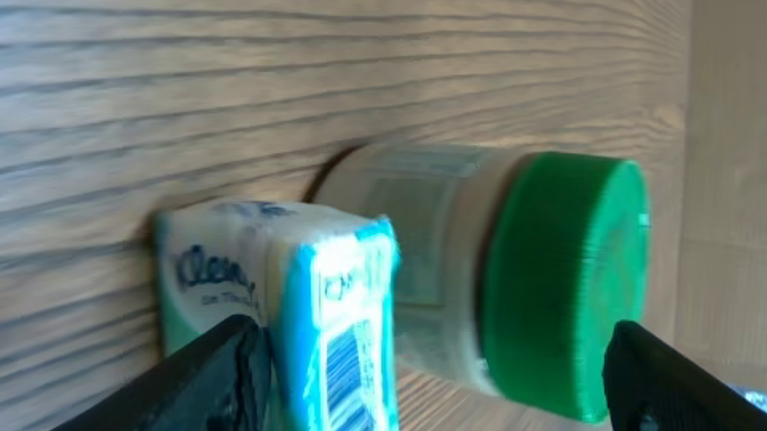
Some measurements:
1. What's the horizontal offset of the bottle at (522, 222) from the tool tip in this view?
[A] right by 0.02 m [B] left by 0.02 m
[A]
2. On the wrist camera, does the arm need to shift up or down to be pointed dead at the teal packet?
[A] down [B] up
[B]
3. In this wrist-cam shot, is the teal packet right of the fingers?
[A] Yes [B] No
[B]
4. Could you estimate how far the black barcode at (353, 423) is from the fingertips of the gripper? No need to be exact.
0.02 m
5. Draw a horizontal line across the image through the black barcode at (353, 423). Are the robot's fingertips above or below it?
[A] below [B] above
[B]
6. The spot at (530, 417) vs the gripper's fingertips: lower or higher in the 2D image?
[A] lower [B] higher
[A]
